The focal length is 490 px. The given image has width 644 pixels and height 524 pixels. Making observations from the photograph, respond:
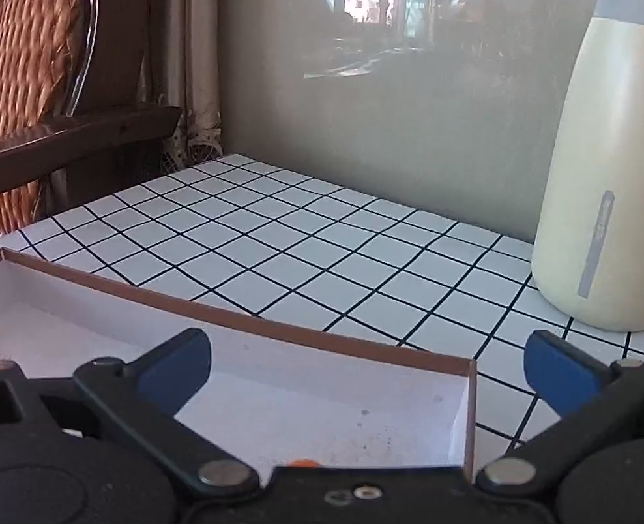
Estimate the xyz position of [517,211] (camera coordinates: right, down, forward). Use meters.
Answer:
(0.205, -0.052, 0.481)

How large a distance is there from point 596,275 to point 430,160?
0.27m

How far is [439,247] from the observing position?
0.44 meters

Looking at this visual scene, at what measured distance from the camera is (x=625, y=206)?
0.28 metres

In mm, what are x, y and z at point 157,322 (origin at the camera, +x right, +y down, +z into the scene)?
(-100, 38, 284)

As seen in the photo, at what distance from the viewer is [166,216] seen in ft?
1.60

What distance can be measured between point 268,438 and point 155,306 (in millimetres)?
103

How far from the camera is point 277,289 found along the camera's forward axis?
37.8 cm

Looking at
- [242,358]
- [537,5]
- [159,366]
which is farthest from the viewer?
[537,5]

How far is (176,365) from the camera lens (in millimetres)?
108

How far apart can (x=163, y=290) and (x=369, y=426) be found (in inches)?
7.90

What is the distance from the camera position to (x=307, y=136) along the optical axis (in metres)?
0.63

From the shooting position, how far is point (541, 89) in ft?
1.37

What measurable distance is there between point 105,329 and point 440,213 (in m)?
0.38

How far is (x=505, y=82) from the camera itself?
1.442 ft

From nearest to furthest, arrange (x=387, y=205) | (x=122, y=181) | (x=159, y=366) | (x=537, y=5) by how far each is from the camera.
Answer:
(x=159, y=366) < (x=537, y=5) < (x=387, y=205) < (x=122, y=181)

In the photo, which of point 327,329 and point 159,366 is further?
point 327,329

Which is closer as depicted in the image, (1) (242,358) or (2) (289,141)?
(1) (242,358)

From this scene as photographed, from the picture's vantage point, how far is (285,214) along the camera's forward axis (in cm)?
49.5

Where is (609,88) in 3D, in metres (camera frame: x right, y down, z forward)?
(0.189, -0.113, 0.267)

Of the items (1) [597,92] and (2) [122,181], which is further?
(2) [122,181]

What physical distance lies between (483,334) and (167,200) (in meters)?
0.37

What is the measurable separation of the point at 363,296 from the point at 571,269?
0.16m
